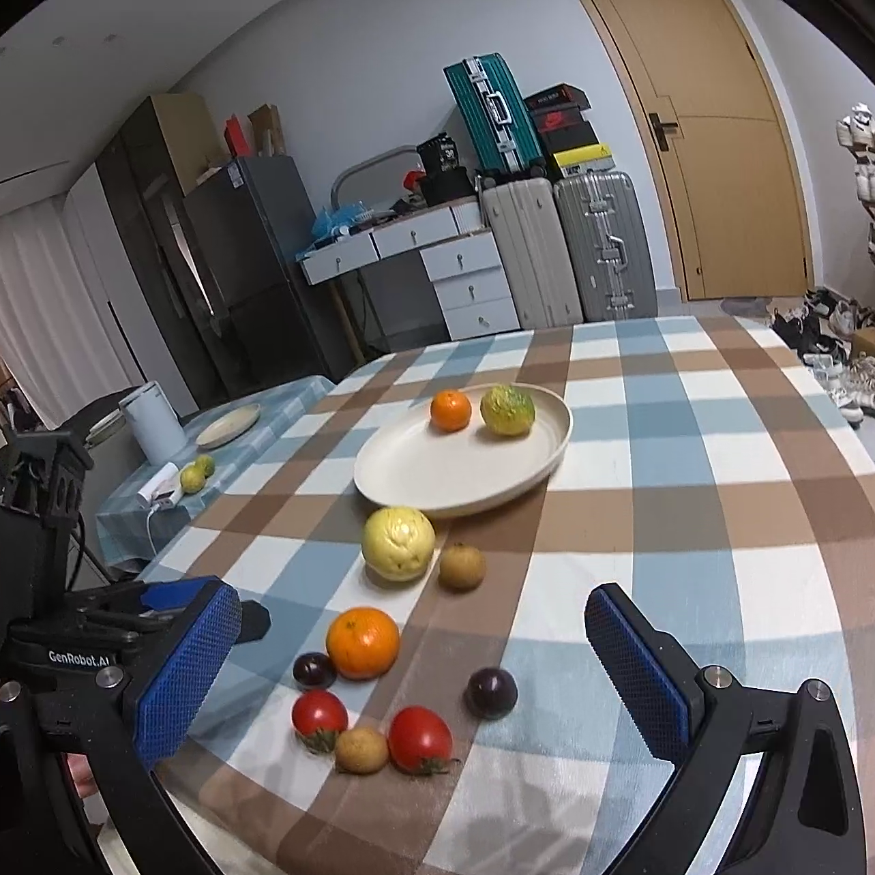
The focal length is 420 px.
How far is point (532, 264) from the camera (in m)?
1.638
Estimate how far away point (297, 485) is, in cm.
45.8
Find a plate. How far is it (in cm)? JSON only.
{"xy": [240, 420], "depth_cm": 103.6}
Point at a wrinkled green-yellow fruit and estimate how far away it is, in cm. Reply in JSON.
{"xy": [399, 537], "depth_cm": 25.7}
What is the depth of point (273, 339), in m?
2.314
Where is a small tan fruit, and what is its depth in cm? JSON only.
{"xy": [460, 561], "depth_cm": 24.8}
